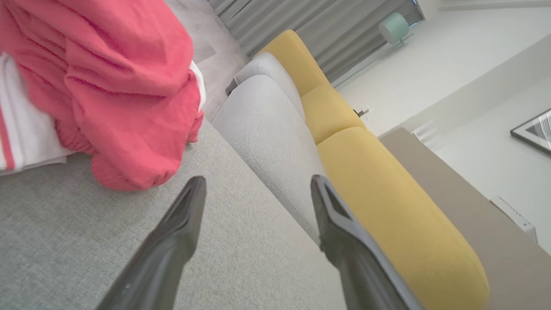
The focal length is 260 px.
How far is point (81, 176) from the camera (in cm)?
18.4
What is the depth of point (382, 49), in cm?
342.9
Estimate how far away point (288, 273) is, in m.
0.34
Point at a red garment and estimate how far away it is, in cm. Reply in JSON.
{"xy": [90, 32], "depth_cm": 13.7}
